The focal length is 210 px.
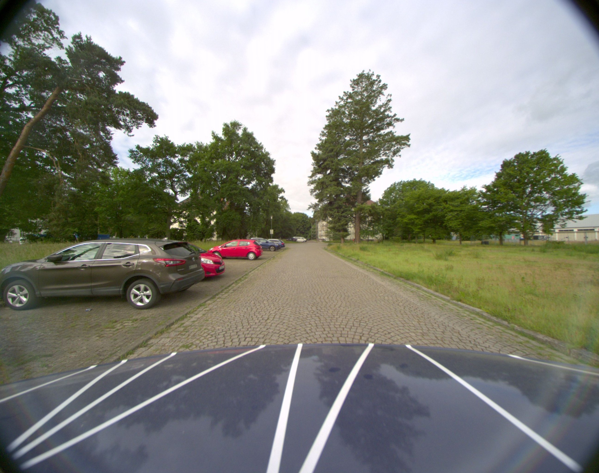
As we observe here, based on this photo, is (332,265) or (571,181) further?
(571,181)

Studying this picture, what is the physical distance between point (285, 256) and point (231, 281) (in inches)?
404

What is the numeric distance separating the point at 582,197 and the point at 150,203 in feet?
173

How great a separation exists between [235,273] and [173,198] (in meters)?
27.5

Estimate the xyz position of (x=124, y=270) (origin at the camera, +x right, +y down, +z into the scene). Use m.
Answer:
(-3.84, 0.69, 4.59)

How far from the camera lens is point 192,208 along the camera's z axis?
32.3 m

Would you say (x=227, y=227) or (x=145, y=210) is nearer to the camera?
(x=145, y=210)

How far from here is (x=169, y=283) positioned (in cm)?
476

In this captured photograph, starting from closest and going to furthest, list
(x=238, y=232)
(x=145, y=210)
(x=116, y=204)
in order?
(x=145, y=210) < (x=116, y=204) < (x=238, y=232)

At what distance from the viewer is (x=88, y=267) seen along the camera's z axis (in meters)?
4.62

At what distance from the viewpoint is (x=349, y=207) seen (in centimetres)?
3692

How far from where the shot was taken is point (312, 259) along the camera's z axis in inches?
619

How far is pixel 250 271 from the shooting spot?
1082cm

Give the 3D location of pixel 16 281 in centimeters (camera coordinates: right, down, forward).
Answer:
(-602, 90, 446)

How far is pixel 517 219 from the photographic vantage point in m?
23.4

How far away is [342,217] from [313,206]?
776 cm

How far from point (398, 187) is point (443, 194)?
2480 cm

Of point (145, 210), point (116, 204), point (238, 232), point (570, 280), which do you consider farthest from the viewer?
point (238, 232)

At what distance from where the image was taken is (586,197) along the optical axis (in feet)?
68.0

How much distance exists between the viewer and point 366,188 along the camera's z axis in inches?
1446

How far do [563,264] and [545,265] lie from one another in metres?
1.23

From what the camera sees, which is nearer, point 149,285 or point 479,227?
point 149,285

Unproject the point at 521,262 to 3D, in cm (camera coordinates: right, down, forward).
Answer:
(1324, 141, 1264)
